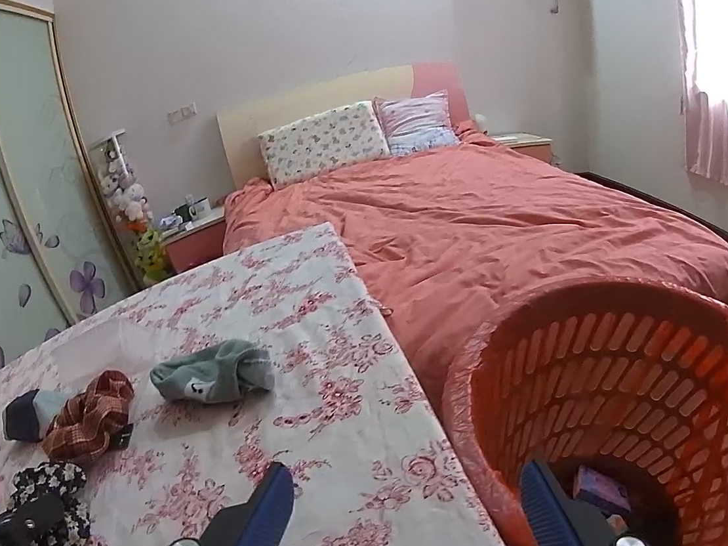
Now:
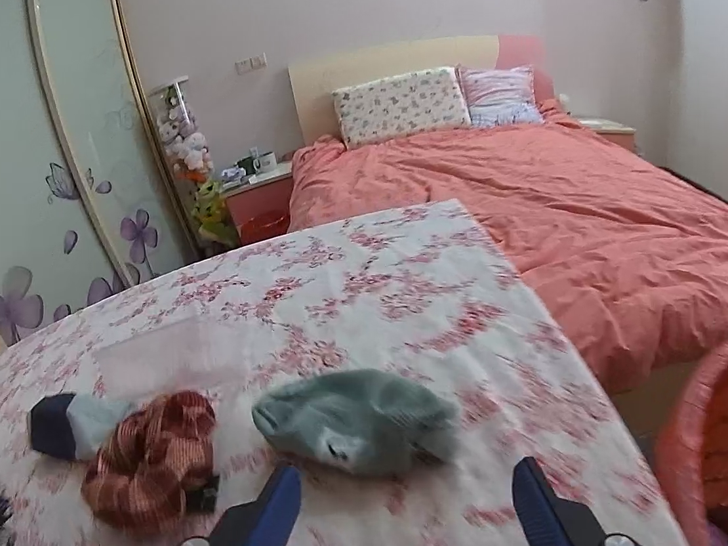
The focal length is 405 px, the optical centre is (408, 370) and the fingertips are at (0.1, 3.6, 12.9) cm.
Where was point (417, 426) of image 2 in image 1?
[238, 363]
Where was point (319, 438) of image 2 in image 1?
[187, 383]
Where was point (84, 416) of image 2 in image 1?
[45, 402]
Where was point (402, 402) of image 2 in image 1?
[233, 351]
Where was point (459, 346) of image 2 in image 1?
[294, 323]
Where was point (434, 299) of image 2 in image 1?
[287, 296]
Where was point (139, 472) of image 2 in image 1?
[80, 423]
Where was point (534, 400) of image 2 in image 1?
[336, 349]
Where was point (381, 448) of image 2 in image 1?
[221, 383]
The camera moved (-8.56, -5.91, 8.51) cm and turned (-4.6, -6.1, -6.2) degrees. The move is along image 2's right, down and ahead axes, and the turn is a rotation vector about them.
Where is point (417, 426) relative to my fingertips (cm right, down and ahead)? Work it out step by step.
In image 1: (238, 363)
Lens distortion: too large to triangulate
Estimated depth ~ 17.4 cm
Right of the camera = (x - centre x) * depth / focal length = (417 - 408) * 17.4 / 405 = 0.4 cm
Down from the camera = (y - centre y) * depth / focal length = (426 - 370) * 17.4 / 405 = 2.4 cm
From the fingertips = (right, down, depth) - fingertips = (0.4, 2.4, 17.4) - (0.1, 3.6, 12.9) = (0.3, -1.2, 4.5) cm
Between the fingers? no
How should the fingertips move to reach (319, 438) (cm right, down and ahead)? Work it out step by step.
In image 1: (187, 383)
Lens distortion: significant, but it mostly cancels in the depth
Corrected for the turn = (187, 383) rotated by (4.6, 6.1, 6.2) degrees = (241, 330)
Shift in y = 330 - 438 = -108 px
Pixels from centre = 330 - 370 = -40 px
Depth = (focal length * move down - pixels from centre * move ahead) / shift = (405 * (-5.91) - (-40) * 8.51) / (-108) = (-2393.55 - (-340.4)) / (-108) = -2053.15 / (-108) = 19.0 cm
Right of the camera ~ -4.3 cm
Down from the camera ~ 3.3 cm
From the fingertips = (right, down, depth) - fingertips = (-4.3, 3.3, 19.0) - (0.1, 3.6, 12.9) = (-4.4, -0.3, 6.1) cm
Between the fingers? no
